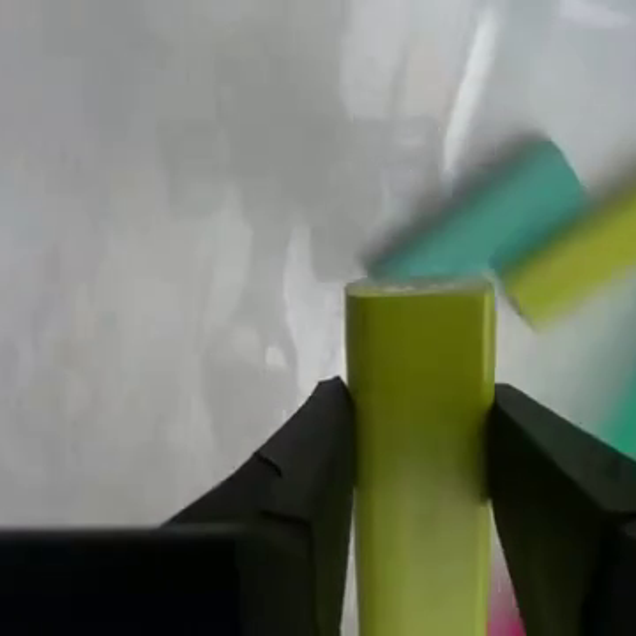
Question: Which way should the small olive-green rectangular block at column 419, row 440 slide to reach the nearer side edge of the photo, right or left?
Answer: Right.

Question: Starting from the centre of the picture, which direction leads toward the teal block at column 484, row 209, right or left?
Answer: Right.

